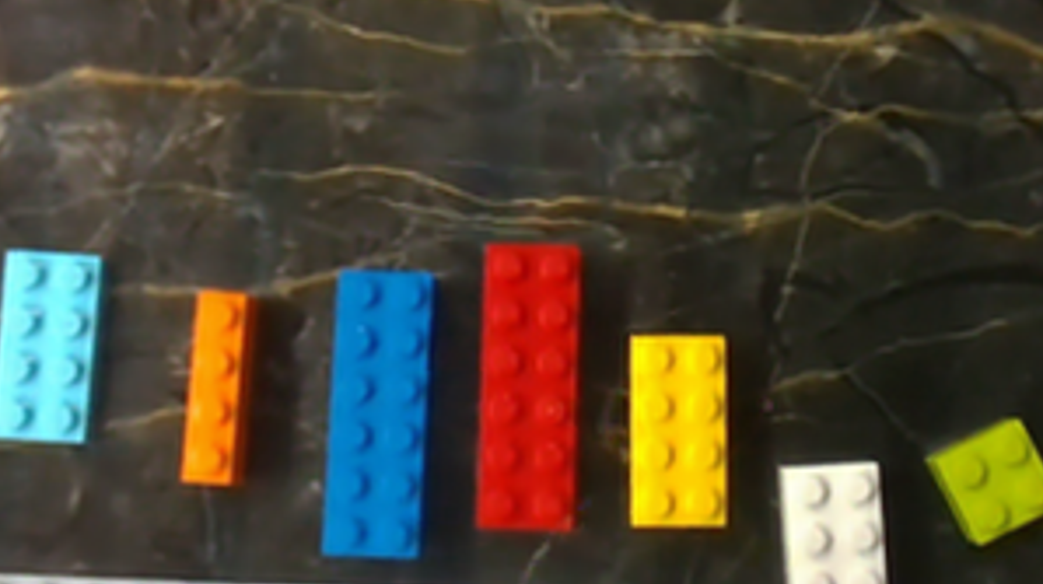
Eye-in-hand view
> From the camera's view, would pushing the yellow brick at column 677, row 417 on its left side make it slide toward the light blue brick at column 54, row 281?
no
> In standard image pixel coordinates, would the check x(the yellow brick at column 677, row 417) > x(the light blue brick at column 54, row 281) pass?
yes
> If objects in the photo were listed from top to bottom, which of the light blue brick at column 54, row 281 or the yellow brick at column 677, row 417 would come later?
the yellow brick
